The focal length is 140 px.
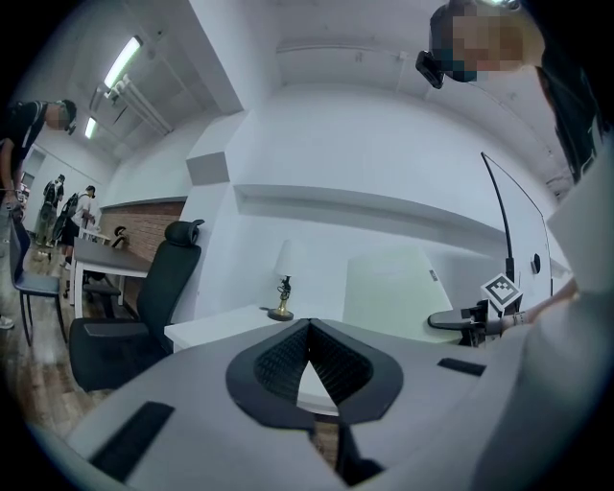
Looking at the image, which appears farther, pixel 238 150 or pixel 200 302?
pixel 238 150

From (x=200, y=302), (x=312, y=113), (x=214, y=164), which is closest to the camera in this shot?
(x=200, y=302)

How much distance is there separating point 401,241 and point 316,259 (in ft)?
1.801

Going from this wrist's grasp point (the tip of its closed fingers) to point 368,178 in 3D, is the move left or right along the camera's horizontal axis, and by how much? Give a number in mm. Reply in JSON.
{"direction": "right", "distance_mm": 352}

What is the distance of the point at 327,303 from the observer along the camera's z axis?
2.605 feet

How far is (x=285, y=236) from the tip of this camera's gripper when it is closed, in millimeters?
829

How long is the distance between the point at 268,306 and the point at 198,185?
103.8cm

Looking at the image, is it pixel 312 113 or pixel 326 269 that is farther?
pixel 312 113

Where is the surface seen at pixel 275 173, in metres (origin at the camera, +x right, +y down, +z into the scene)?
(-0.197, -0.463, 0.852)

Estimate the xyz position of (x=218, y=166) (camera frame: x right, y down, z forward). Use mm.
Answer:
(-592, -534, 810)

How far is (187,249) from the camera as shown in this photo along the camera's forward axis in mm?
640

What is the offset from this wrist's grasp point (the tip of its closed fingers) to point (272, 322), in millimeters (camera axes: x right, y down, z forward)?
(-153, 277, 461)

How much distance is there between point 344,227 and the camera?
87.9 centimetres

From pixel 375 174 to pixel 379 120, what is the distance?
0.627 metres

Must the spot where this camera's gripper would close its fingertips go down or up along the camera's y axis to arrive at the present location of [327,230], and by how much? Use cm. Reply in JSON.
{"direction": "up", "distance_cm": 14.8}

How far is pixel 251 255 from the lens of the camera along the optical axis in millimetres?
920

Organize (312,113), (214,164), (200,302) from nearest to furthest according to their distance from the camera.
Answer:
(200,302)
(214,164)
(312,113)

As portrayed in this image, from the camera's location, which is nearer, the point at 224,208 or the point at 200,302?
the point at 200,302

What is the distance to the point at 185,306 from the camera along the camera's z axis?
2.295ft

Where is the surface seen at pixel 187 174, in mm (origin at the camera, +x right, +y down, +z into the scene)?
(-1142, -690, 1071)

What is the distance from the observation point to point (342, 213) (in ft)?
2.955

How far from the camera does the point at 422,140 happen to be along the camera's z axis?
0.791 m

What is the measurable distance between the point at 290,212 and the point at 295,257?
39.2cm

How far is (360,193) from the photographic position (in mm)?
759

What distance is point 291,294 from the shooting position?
83.5 cm

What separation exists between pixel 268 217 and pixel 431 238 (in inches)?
43.79

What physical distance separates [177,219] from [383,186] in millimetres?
1750
